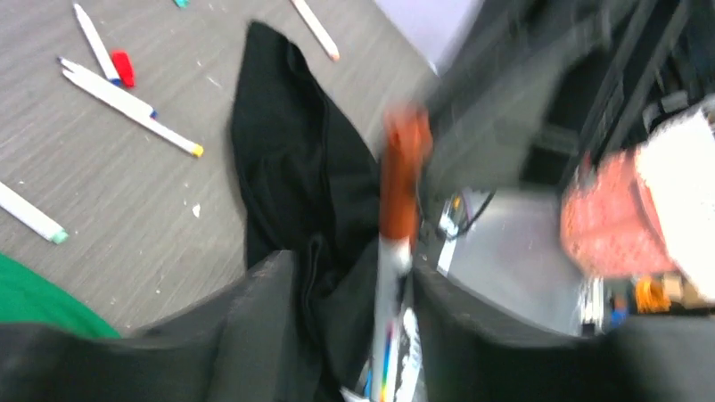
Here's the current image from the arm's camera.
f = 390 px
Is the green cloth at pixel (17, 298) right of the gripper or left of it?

left

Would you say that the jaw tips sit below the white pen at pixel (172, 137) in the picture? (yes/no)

yes

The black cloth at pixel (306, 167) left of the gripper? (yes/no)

yes

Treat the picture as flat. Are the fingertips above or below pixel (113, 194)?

below

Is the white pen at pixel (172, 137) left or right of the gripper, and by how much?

left: 17.3 centimeters

